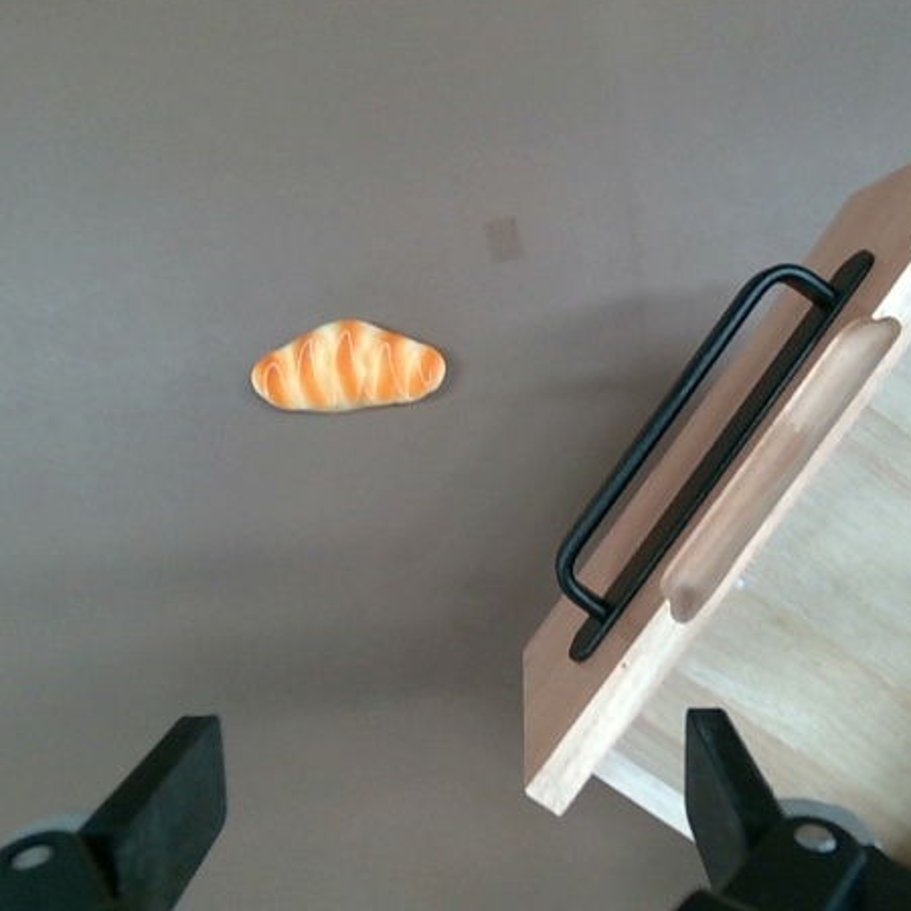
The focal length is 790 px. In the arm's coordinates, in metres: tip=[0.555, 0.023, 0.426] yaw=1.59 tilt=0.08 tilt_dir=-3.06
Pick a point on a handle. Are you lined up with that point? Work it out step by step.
Handle: at (829, 294)
Going straight down, the gripper lands at: (492, 457)
Gap right in the picture ~ 0.142 m
Gap up in the picture ~ 0.094 m
Picture right, in the arm's axes = (cos(yaw), sin(yaw)) = (cos(1.59), sin(1.59)) = (-0.019, 1.000)
Picture up, in the arm's axes = (-sin(yaw), cos(yaw)) = (-1.000, -0.019)
Move = gap right * picture right + gap up * picture up = 0.142 * (-0.019, 1.000) + 0.094 * (-1.000, -0.019) = (-0.097, 0.140) m
Goal = tip + move = (0.555, 0.023) + (-0.097, 0.140) = (0.458, 0.163) m
Length of the move = sqrt((-0.097)**2 + 0.140**2) = 0.170 m
Lined up (within 0.02 m)? 0.170 >= 0.02, so no
